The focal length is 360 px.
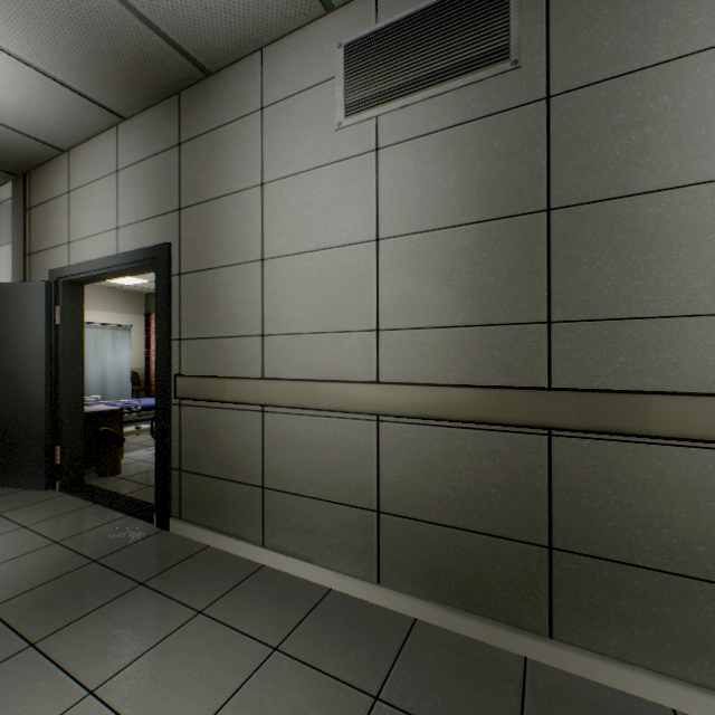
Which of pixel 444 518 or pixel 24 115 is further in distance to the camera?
pixel 24 115

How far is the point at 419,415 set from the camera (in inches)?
69.7

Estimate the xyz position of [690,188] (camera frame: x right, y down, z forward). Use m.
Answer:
(1.24, -0.63, 1.33)

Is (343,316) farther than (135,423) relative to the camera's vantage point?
No

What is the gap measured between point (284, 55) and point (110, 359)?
5.86 meters

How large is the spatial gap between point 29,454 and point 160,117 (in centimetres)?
334

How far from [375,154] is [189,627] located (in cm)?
259

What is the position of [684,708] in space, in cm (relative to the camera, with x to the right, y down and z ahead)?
(121, 130, 133)

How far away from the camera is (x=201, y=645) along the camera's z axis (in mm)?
1636

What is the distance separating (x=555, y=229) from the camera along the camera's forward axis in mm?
1538

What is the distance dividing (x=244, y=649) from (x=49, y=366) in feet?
11.0

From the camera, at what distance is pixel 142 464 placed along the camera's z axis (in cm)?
441

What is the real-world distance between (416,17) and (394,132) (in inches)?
22.0

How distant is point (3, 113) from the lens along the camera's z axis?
2893 mm

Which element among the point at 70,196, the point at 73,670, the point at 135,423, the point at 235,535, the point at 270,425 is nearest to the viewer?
the point at 73,670

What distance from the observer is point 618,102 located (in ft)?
4.71

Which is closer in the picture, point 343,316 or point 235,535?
point 343,316

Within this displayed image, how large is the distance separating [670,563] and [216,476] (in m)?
2.47

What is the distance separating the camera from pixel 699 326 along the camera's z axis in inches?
52.0

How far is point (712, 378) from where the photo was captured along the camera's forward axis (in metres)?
1.31

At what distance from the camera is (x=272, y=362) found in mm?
2271

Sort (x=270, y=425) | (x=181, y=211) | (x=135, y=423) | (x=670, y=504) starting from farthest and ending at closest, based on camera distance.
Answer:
(x=135, y=423) > (x=181, y=211) > (x=270, y=425) > (x=670, y=504)

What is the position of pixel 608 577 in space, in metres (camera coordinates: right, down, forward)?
(1.02, 0.89, 1.45)
